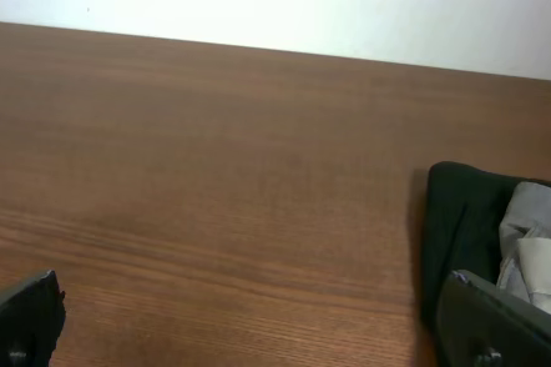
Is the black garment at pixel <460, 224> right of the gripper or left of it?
right
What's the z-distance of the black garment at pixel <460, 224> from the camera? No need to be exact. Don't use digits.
three hundred thirteen millimetres
